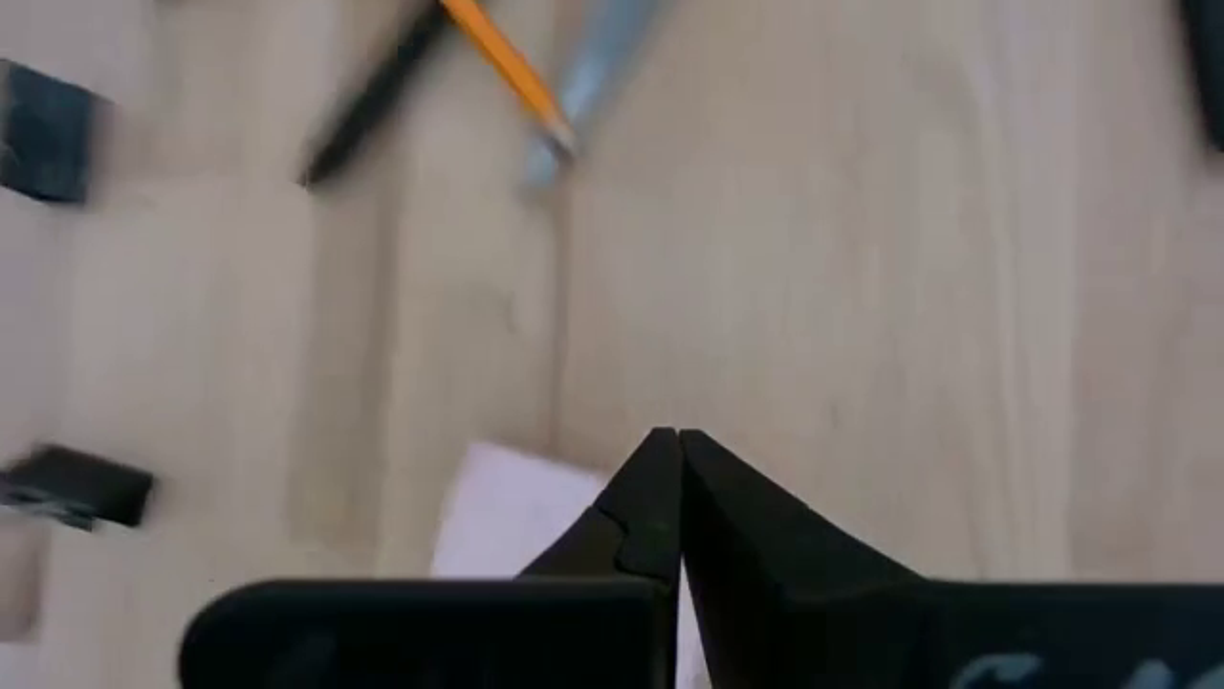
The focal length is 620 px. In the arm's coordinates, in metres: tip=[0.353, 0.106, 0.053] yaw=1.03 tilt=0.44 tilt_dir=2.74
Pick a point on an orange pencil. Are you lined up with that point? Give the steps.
Orange pencil: at (524, 79)
Going straight down, the gripper lands at: (668, 432)
Offset right in the image ≈ -0.036 m
Offset up in the image ≈ 0.091 m
Image right, in the arm's axes = (cos(yaw), sin(yaw)) = (cos(1.03), sin(1.03)) = (0.515, 0.857)
Image up, in the arm's axes = (-sin(yaw), cos(yaw)) = (-0.857, 0.515)
Move = offset right · image right + offset up · image up = -0.036 · (0.515, 0.857) + 0.091 · (-0.857, 0.515) = (-0.097, 0.016) m
Goal = tip + move = (0.353, 0.106) + (-0.097, 0.016) = (0.256, 0.122) m
Length of the move = √((-0.097)² + 0.016²) = 0.098 m
Lined up (within 0.02 m)? 0.098 ≥ 0.02, so no
